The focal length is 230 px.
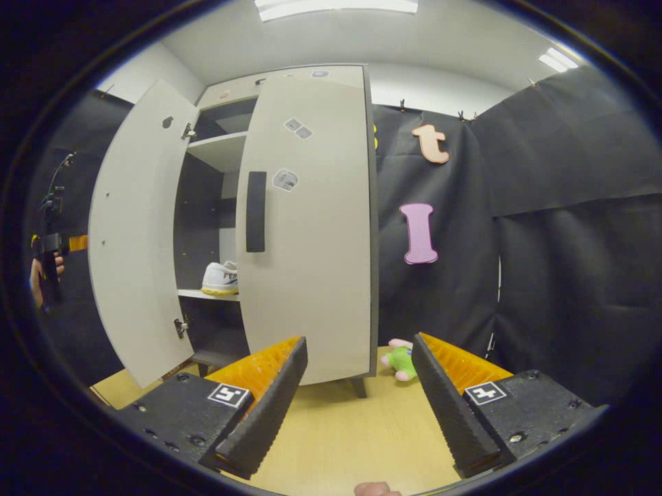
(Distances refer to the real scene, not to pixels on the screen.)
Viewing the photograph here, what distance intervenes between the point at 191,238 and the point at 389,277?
2.617 ft

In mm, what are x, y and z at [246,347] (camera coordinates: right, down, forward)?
(-241, 308, 521)

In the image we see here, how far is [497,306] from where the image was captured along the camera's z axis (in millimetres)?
885

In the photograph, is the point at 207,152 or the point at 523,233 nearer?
the point at 207,152

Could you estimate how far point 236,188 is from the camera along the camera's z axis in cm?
73.3

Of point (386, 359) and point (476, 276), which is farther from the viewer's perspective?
point (476, 276)

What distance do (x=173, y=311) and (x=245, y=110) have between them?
2.211ft

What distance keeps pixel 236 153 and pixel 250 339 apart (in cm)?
58.0

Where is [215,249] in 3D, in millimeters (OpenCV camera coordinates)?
(-407, 5, 699)

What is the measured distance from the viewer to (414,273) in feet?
3.081

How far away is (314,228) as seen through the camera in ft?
1.356

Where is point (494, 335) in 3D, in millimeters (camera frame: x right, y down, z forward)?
(891, 549, 876)

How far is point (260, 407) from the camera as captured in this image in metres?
0.066

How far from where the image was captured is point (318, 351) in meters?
0.429

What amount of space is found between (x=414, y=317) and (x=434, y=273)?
0.262 m

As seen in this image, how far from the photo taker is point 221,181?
2.331ft

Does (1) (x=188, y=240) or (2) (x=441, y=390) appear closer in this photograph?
(2) (x=441, y=390)

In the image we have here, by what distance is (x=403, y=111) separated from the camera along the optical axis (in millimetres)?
963

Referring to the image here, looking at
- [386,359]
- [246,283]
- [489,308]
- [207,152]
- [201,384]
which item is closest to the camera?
[201,384]

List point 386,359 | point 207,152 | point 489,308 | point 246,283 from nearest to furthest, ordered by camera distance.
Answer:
point 246,283 < point 207,152 < point 386,359 < point 489,308

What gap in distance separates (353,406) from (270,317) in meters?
0.339

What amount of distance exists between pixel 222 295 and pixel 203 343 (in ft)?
0.870

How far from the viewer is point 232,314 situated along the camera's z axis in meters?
0.679
